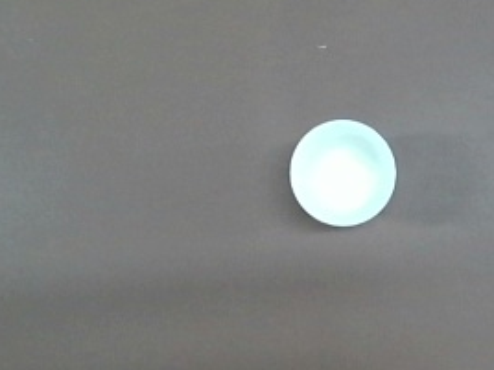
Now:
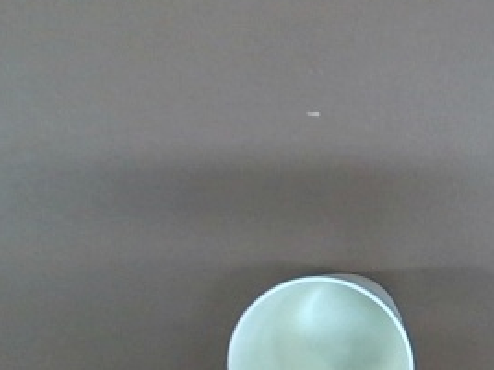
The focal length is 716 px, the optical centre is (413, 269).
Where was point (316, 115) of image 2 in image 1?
[324, 47]
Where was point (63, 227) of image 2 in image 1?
[171, 128]
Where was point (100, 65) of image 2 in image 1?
[190, 26]
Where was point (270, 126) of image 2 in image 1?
[297, 55]
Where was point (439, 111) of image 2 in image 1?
[399, 39]
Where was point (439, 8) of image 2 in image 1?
out of view
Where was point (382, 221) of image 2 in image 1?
[370, 109]
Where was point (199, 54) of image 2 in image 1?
[252, 15]
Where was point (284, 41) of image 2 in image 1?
[303, 4]
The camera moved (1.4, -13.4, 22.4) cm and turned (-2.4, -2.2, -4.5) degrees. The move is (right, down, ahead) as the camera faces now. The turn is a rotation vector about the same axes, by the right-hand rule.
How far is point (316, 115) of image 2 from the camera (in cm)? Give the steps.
In image 1: (324, 47)
Lens distortion: small
With the camera's turn undone = (324, 47) rotated by (2.4, 2.2, 4.5) degrees = (370, 9)
Parallax in y = 9 − 115 = -106 px
Pixels from centre = 9 − 269 = -260 px
Depth = (focal length × move down − pixels from centre × move ahead) / parallax = (716 × (-13.4) − (-260) × 22.4) / (-106) = (-9594.4 − (-5824)) / (-106) = -3770.4 / (-106) = 35.6 cm
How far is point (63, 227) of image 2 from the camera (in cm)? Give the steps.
In image 1: (171, 128)
Lens distortion: small
With the camera's turn undone = (171, 128) rotated by (2.4, 2.2, 4.5) degrees = (212, 81)
Parallax in x = 212 − 63 = 149 px
Pixels from centre = 212 − 413 = -201 px
Depth = (focal length × move right − pixels from centre × move ahead) / parallax = (716 × 1.4 − (-201) × 22.4) / 149 = (1002.4 − (-4502.4)) / 149 = 5504.8 / 149 = 36.9 cm
